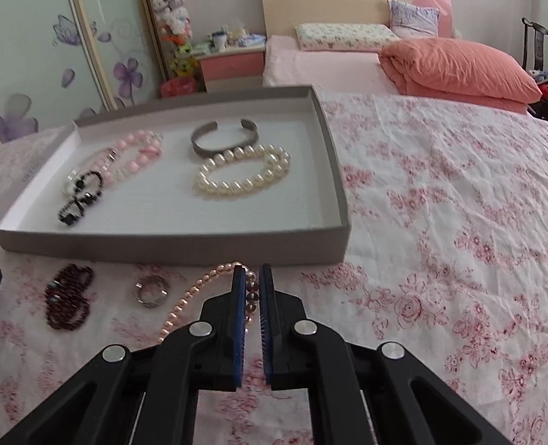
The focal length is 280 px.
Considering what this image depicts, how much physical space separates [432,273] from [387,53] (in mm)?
1368

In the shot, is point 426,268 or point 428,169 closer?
point 426,268

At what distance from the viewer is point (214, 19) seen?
1.675 meters

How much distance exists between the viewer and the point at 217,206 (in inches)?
8.21

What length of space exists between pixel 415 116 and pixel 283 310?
30.5 cm

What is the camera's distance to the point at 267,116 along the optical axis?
0.295 metres

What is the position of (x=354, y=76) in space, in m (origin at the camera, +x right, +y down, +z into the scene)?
(0.382, -0.663, 1.134)

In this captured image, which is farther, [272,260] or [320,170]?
[320,170]

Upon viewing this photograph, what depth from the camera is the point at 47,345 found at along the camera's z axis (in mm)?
131

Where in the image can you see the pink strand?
[182,302]

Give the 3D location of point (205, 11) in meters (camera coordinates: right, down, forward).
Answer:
(-0.488, -1.571, 1.622)

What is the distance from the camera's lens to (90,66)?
43.71 inches

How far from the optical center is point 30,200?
0.760 ft

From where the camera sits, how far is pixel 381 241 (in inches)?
6.99

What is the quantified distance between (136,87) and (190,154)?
178.9cm

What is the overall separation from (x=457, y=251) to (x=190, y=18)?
2.283 meters

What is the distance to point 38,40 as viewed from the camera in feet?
2.314

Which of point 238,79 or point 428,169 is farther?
point 238,79
